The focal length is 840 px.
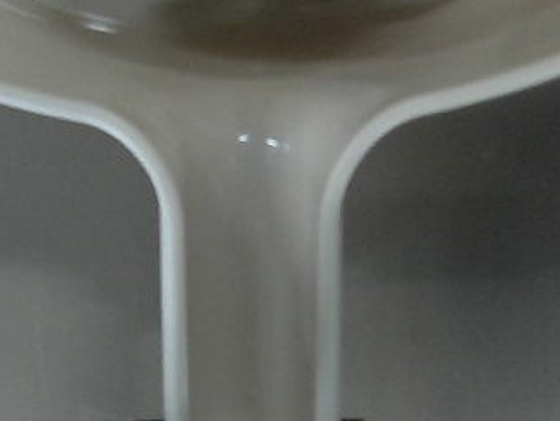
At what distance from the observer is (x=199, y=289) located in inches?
5.88

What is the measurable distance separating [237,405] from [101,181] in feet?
0.258

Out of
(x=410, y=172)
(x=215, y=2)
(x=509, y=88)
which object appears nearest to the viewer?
(x=509, y=88)

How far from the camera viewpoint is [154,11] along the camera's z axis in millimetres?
187

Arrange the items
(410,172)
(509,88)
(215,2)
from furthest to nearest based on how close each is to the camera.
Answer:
(410,172), (215,2), (509,88)

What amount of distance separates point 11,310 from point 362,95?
0.381 ft

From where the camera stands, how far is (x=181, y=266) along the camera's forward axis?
0.473 feet

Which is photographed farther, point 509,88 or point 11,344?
point 11,344

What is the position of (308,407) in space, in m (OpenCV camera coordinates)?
(0.005, 0.035, 0.147)

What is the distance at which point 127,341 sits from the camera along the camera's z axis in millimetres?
218

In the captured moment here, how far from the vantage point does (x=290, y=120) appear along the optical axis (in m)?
0.153

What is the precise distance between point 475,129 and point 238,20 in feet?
0.209

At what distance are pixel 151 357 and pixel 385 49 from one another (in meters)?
0.099

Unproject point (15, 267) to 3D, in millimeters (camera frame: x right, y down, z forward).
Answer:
(-69, 15, 211)

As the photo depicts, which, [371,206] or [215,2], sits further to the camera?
[371,206]

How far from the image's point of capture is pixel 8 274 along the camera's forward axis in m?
0.211

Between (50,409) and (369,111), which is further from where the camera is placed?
(50,409)

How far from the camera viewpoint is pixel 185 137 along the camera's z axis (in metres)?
0.151

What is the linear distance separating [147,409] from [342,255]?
6.8 centimetres

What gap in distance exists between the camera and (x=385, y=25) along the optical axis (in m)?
0.189

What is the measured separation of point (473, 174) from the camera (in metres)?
0.212

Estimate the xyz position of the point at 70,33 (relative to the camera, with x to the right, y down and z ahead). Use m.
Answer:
(-0.046, -0.039, 0.183)
